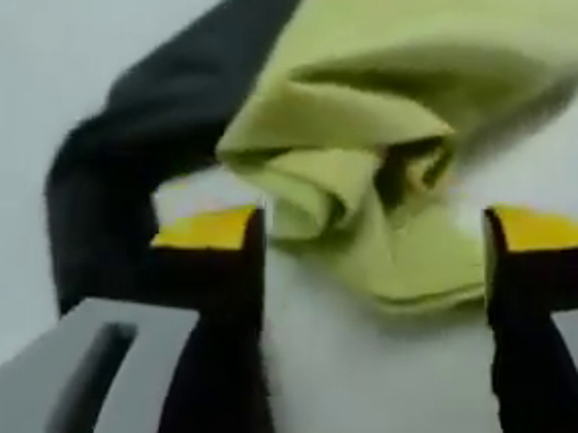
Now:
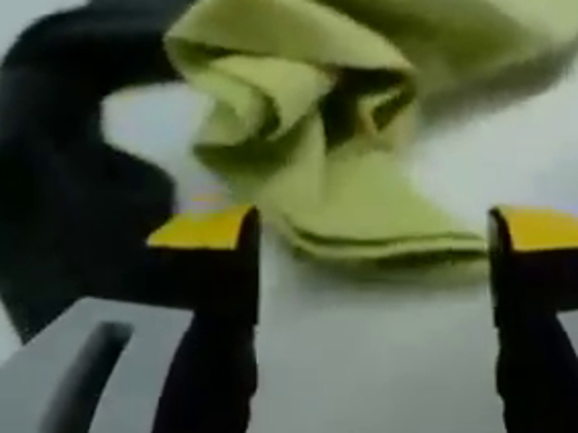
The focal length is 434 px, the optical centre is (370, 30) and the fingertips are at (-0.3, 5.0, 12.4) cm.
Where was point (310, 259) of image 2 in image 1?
[388, 317]
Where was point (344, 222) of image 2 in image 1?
[415, 280]
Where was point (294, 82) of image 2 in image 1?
[352, 173]
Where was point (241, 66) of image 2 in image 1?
[295, 162]
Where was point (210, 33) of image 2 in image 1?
[261, 138]
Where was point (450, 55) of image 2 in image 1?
[475, 98]
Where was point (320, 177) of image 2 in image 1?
[386, 245]
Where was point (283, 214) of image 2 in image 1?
[363, 286]
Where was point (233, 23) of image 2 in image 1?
[281, 125]
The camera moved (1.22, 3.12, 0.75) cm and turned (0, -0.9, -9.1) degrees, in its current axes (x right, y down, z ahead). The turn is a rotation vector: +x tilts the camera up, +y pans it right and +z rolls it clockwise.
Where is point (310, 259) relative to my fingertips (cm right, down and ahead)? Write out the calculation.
In image 1: (388, 317)
Lens distortion: too large to triangulate
Depth by eye ≈ 13.9 cm
Right of the camera ≈ -2.1 cm
Down from the camera ≈ 8.2 cm
From the fingertips = (right, down, depth) - fingertips = (-2.1, 8.2, 13.9) - (-0.3, 5.0, 12.4) = (-1.8, 3.2, 1.5) cm
Between the fingers? no
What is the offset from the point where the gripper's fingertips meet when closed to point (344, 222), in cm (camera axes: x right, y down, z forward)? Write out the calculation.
In image 1: (415, 280)
Lens distortion: too large to triangulate
Depth by eye ≈ 13.8 cm
Right of the camera ≈ -0.9 cm
Down from the camera ≈ 6.6 cm
From the fingertips = (right, down, depth) - fingertips = (-0.9, 6.6, 13.8) - (-0.3, 5.0, 12.4) = (-0.6, 1.6, 1.4) cm
Between the fingers? maybe
